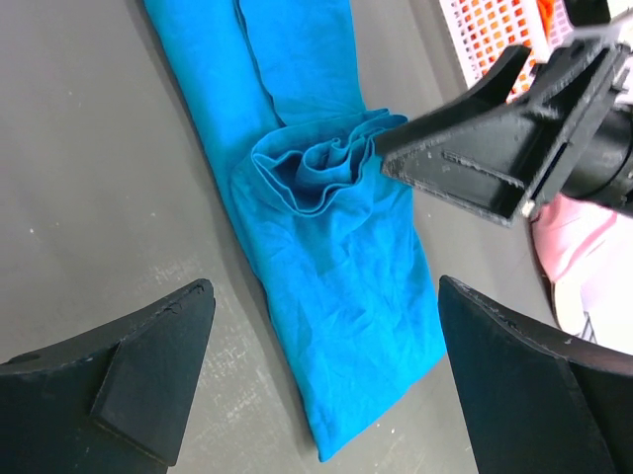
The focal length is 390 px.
[request] Camera distance of the spot at (596, 146)?
[reply] 8.7 in
[request] What's the camera depth reading for the spot at (7, 112)?
[reply] 6.7 in
[request] Straight-line distance, the spot at (596, 146) to the spot at (7, 112)?
[reply] 12.0 in
[request] Looking at this photo, what's the depth of the spot at (373, 242)?
[reply] 11.6 in
[request] What's the depth of the spot at (309, 32) in this frame?
[reply] 10.9 in
[request] What's the depth of the spot at (174, 14) in this frame?
[reply] 8.3 in
[request] Need depth of the spot at (213, 213) from the camera.
[reply] 9.2 in
